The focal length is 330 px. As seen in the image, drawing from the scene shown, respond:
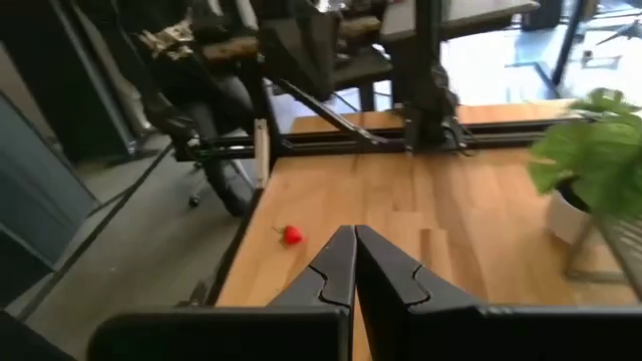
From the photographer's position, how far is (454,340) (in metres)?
0.041

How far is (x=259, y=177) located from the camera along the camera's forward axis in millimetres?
710

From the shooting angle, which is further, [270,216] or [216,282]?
[270,216]

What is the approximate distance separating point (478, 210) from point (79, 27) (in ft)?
8.706

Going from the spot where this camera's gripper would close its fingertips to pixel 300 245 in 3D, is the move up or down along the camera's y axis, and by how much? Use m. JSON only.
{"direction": "down", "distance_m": 0.096}

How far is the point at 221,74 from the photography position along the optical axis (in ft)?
0.988

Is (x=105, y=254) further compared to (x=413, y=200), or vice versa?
(x=105, y=254)

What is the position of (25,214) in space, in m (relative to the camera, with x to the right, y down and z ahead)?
(-1.551, 0.176, 1.652)

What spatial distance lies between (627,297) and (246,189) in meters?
1.676

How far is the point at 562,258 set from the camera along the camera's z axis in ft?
1.542

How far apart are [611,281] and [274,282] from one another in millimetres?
477

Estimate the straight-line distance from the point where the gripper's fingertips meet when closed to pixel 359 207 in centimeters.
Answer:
51.0

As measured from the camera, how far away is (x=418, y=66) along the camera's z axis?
606 mm

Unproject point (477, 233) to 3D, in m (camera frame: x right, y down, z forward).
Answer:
(0.246, 0.087, 0.528)

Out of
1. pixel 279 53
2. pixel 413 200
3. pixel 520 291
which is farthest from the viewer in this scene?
pixel 413 200

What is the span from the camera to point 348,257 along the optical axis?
0.079m

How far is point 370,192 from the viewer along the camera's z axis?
64.2 centimetres

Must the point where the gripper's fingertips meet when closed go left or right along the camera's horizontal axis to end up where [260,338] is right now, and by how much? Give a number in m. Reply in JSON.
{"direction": "left", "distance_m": 0.018}

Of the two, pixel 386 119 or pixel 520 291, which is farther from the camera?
pixel 386 119

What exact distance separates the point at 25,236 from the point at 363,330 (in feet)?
6.490

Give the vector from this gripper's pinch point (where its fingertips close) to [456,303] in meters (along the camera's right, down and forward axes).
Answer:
(0.013, 0.004, -0.051)

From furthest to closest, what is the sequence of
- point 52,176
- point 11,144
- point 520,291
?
point 52,176 > point 11,144 > point 520,291

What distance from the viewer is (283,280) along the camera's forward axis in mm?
521

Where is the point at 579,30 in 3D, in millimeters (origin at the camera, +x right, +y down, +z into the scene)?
(1714, -1015, 2183)

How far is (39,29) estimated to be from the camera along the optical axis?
2050mm

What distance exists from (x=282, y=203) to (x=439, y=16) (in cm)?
44.4

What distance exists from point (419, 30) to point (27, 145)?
6.972ft
